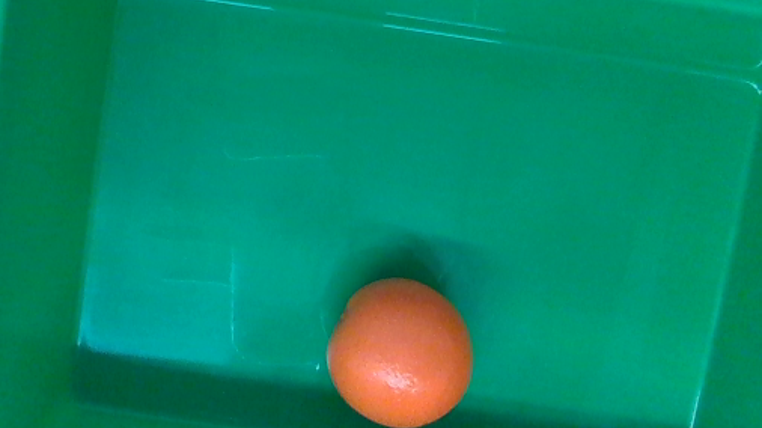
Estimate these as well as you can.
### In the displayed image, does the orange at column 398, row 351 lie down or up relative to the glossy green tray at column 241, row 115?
Down

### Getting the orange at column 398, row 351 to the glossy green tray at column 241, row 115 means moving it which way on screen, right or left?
Left

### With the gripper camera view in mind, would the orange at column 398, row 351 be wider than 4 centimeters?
Yep

